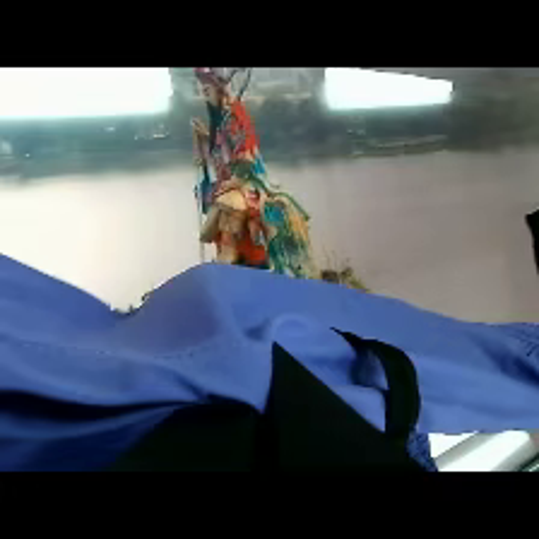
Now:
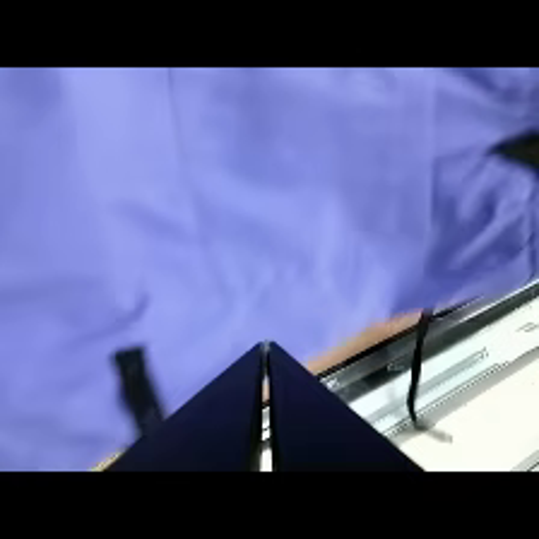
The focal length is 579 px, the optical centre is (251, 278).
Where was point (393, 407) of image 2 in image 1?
out of view
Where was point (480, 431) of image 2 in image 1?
out of view
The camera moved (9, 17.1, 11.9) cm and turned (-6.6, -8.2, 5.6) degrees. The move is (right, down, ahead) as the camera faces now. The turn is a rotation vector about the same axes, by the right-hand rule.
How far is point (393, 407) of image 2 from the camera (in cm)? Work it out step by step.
Same point in image 1: out of view, so can't triangulate
Depth by eye ≈ 39.1 cm
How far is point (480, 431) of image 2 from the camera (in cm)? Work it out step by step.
Same point in image 1: out of view, so can't triangulate
Depth by eye ≈ 42.8 cm
